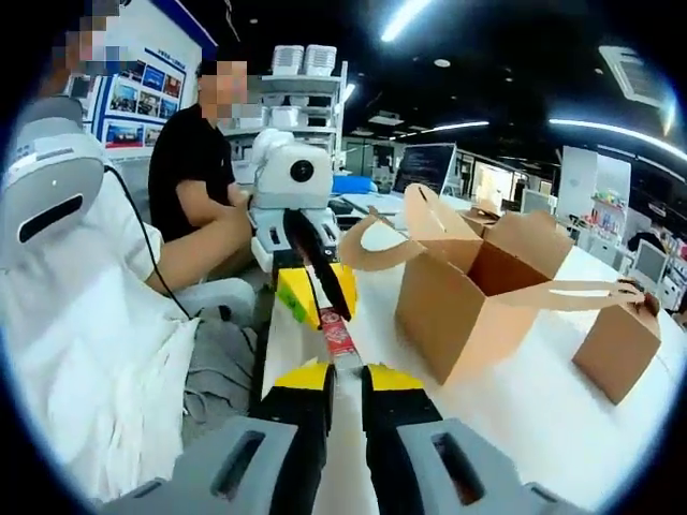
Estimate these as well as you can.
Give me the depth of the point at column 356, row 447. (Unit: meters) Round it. Close to 0.10m.
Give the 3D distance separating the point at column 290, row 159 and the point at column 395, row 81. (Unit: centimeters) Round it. I'd say 411cm.
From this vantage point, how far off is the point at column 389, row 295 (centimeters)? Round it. Approximately 26cm.
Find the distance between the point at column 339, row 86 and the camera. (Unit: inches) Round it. 70in, roughly.
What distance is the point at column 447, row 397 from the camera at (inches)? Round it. It's 5in away.
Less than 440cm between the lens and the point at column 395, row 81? Yes
